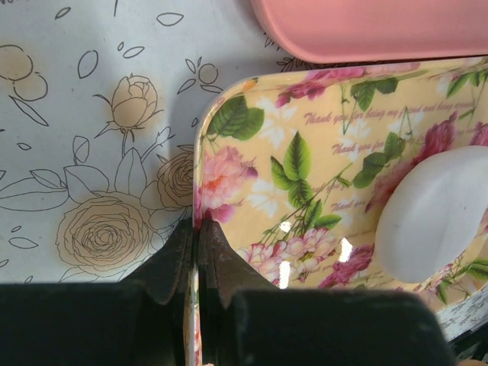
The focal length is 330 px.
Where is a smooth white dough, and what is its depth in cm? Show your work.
Location: (438, 201)
Edges: (394, 277), (476, 146)
Size in the image = √((476 - 394)² + (277 - 146)²) = 155 px
True size ≈ 9.1 cm
Depth = focal length · true size / size in the image = 330 · 9.1 / 155 = 19.4 cm
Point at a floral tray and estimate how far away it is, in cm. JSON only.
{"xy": [315, 137], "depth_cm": 15.3}
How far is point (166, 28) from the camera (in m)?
0.109
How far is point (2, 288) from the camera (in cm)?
3.3
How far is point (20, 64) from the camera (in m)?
0.097
